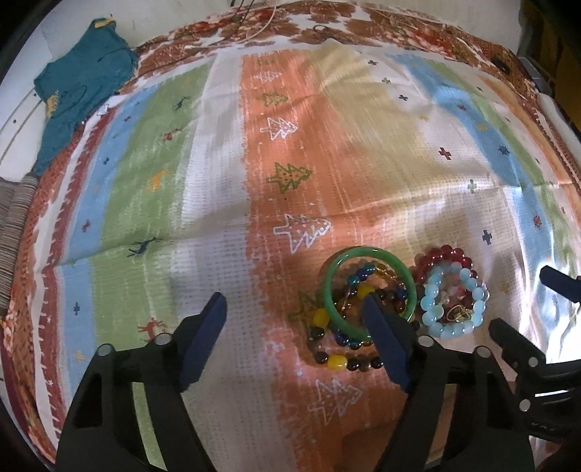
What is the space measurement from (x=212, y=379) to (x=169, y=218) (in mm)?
146

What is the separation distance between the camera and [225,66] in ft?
1.002

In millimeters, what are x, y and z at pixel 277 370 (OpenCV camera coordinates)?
(-12, 91, 136)

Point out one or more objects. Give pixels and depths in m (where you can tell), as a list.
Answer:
- teal garment (80,90)
- green bangle (369,290)
- striped blanket (217,181): 0.204 m

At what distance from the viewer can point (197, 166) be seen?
0.692 feet

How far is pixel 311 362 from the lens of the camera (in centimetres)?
14.0

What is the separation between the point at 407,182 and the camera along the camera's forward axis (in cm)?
18.5

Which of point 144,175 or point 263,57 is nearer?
point 144,175

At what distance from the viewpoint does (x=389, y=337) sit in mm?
79

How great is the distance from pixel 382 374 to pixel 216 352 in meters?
0.124

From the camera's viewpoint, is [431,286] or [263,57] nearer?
[431,286]

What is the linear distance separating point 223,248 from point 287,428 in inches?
5.65

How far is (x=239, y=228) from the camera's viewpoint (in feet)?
0.548

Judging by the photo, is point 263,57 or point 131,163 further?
point 263,57

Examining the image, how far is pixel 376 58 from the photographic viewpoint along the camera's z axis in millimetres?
308

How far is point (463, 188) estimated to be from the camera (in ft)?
0.588

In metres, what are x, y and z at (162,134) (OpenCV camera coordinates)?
(-0.180, -0.144, 0.241)

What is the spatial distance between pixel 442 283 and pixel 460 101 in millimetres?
353
